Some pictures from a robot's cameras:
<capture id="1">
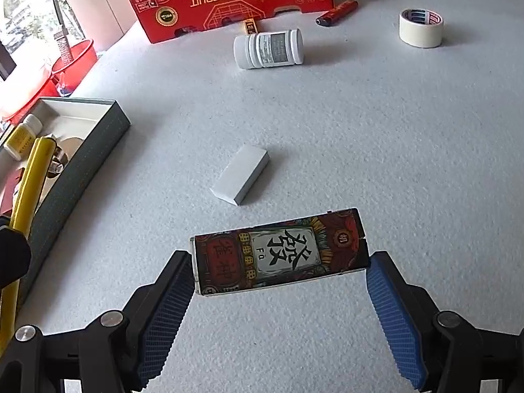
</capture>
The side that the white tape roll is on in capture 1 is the right.
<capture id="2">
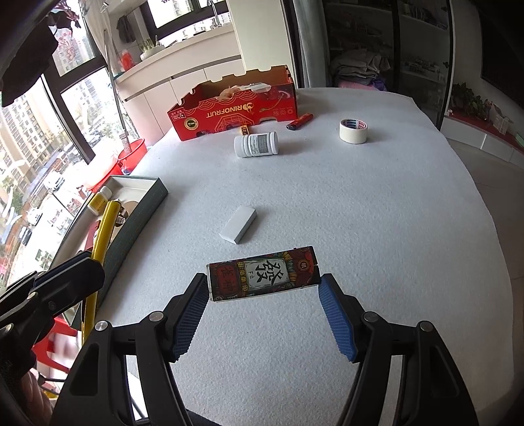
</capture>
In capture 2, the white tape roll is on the right.
